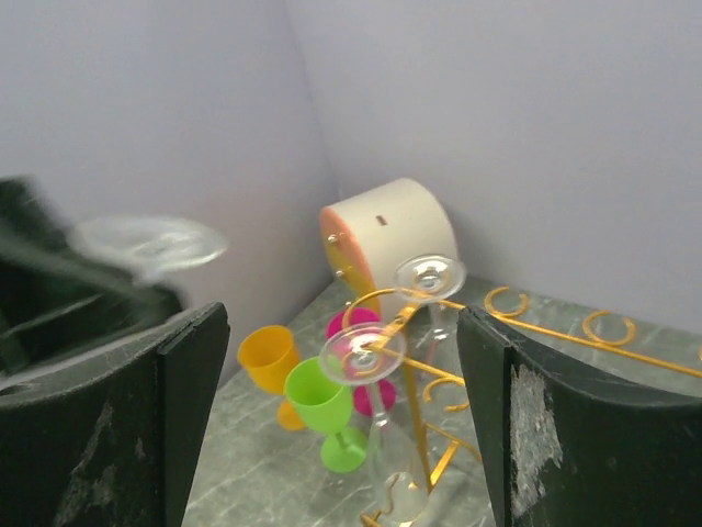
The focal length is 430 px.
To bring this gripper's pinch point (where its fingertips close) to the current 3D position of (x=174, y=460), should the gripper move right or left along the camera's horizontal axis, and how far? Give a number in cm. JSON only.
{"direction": "left", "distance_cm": 4.2}

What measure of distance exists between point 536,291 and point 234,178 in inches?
24.19

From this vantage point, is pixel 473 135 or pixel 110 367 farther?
pixel 473 135

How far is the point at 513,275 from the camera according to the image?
85.1 cm

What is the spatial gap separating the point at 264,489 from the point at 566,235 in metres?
0.632

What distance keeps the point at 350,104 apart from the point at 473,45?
279mm

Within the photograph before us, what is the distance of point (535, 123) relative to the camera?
25.86 inches

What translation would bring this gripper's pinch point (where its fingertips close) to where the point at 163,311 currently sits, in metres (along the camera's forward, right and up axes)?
(0.076, -0.099, -0.010)

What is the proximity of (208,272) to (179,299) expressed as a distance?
22.70 inches

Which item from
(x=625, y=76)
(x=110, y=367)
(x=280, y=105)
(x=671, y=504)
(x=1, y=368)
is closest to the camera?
(x=671, y=504)

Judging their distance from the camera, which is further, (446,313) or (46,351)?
(446,313)

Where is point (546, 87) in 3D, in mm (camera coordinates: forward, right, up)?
(617, 271, 249)

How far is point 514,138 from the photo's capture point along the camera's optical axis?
2.265 feet

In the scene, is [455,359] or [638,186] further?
[455,359]

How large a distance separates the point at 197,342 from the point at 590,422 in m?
0.098

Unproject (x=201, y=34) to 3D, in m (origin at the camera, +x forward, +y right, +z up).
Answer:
(0.685, -0.253, 0.362)

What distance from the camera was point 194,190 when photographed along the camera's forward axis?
2.391 ft

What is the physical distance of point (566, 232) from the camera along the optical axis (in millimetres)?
731

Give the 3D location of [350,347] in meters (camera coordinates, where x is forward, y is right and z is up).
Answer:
(0.362, -0.007, -0.073)

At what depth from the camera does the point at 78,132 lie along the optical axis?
58.2cm

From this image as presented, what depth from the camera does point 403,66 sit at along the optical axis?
2.408 ft

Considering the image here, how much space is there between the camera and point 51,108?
553 mm

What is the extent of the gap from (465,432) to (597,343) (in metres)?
0.270

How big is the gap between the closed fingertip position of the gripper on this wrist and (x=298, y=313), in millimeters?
856

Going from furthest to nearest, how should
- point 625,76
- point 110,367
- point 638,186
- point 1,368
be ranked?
point 638,186, point 625,76, point 1,368, point 110,367

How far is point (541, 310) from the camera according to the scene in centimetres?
80.1

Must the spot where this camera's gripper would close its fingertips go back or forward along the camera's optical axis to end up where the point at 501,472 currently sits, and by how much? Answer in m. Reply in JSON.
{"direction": "back", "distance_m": 0.042}
